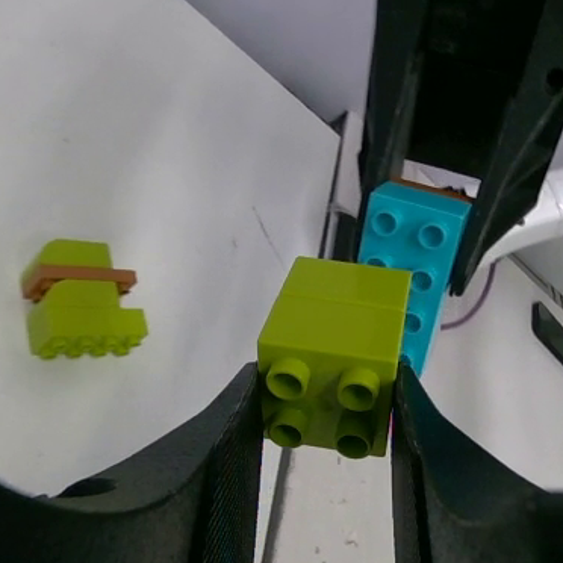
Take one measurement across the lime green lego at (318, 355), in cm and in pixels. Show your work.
Actual span ≈ 3.1 cm
Edges: (258, 346), (397, 367)
Apparent span = √((397 - 258)² + (367 - 346)²) = 141 px
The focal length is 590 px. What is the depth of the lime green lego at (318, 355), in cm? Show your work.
Distance = focal length · actual span / apparent span = 590 · 3.1 / 141 = 13.0 cm
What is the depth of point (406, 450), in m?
0.10
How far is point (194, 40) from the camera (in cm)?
62.0
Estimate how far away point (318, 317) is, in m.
0.14
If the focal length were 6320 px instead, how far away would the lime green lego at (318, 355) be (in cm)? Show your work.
Distance = focal length · actual span / apparent span = 6320 · 3.1 / 141 = 139.0 cm
